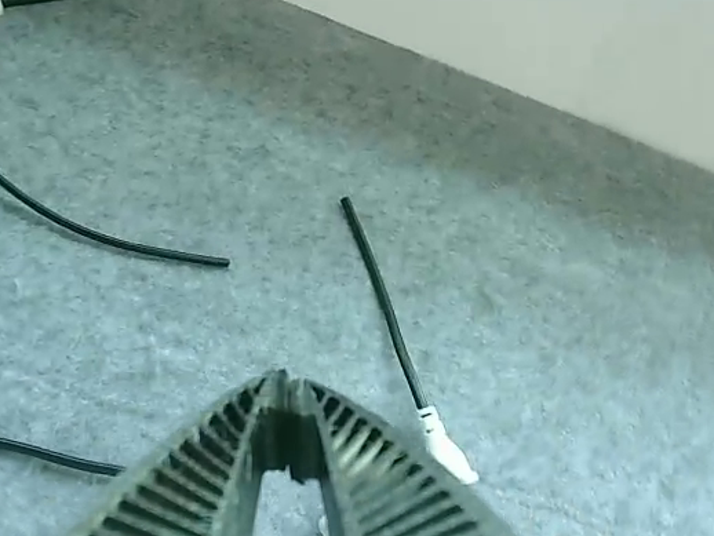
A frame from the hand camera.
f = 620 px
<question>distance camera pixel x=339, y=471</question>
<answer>93 mm</answer>
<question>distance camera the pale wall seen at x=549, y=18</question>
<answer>415 mm</answer>
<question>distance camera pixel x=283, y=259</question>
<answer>322 mm</answer>
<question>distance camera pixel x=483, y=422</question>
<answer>319 mm</answer>
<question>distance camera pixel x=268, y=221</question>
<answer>331 mm</answer>
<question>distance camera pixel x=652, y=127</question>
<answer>479 mm</answer>
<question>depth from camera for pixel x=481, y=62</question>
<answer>449 mm</answer>
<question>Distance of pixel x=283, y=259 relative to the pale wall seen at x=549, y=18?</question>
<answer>249 mm</answer>
